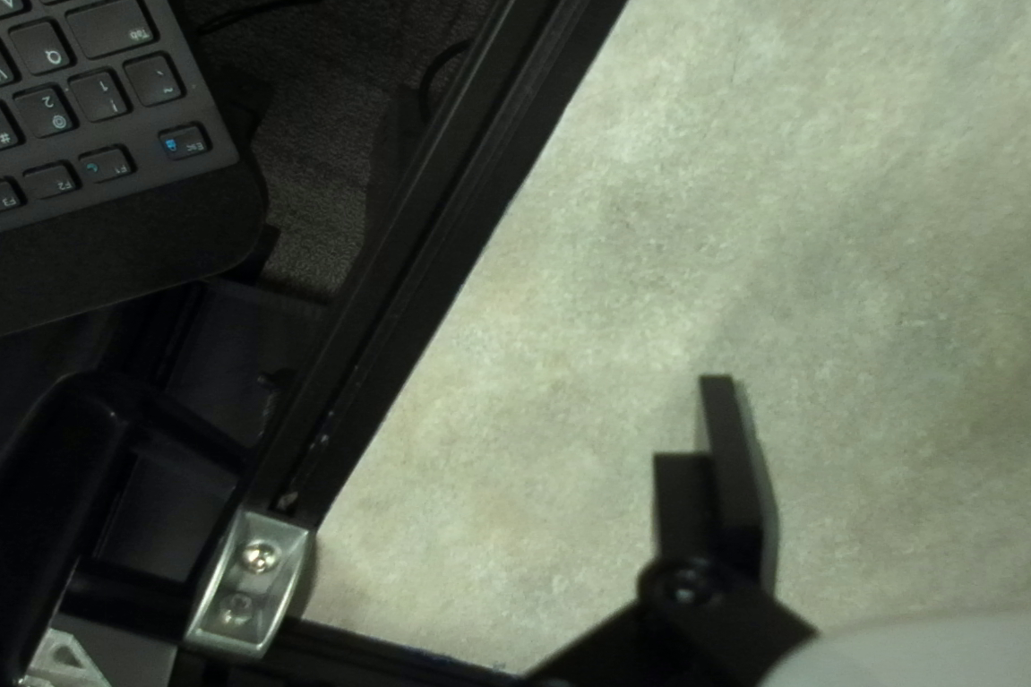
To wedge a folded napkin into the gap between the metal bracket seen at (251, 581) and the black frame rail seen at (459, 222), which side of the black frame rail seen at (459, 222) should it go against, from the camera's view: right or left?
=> Left
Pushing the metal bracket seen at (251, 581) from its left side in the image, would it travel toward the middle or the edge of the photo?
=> The middle
